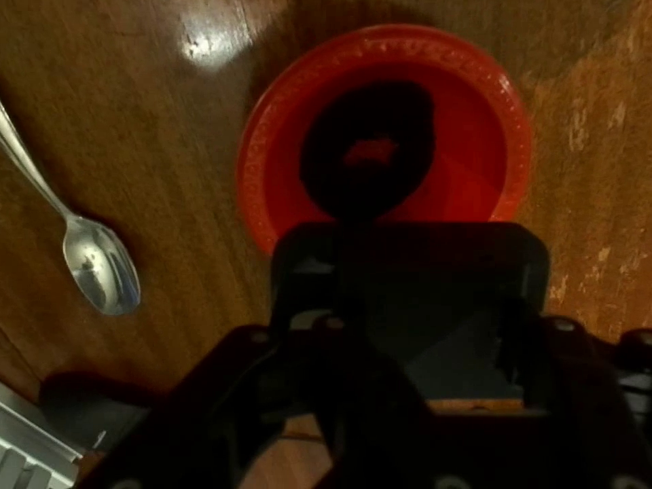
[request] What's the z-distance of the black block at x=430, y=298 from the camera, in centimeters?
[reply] 14.7
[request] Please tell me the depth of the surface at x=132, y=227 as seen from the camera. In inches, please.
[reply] 12.1
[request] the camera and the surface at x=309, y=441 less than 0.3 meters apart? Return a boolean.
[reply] false
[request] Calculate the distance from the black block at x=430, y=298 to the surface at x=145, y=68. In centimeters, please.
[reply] 19.7
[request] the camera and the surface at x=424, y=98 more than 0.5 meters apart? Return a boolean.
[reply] false
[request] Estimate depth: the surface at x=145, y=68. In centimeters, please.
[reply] 25.7
